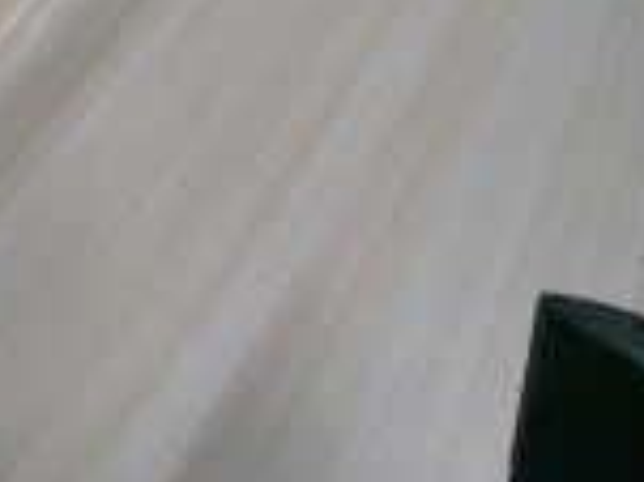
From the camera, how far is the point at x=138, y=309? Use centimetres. 15.1 cm.
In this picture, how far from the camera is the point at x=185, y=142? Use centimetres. 17.2 cm.
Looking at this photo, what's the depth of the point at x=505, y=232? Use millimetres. 188 mm.
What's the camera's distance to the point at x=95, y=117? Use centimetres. 16.8 cm.
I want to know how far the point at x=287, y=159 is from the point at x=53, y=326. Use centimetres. 5.8 cm.
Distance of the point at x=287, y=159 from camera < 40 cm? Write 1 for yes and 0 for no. 1
